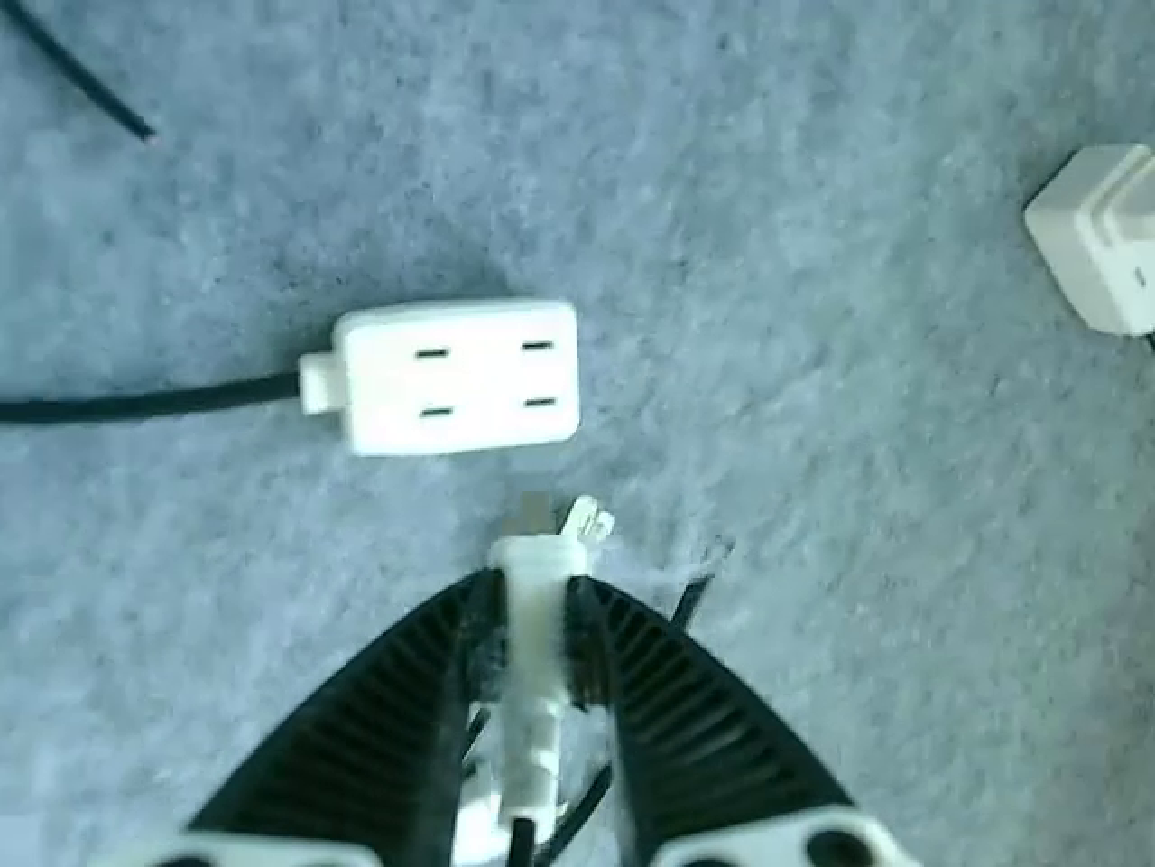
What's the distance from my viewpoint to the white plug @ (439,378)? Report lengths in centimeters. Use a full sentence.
The estimated depth of the white plug @ (439,378) from the camera is 16.6 cm.

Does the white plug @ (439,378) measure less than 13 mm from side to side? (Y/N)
N

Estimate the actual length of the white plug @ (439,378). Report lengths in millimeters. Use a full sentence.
The longest measurement of the white plug @ (439,378) is around 57 mm.

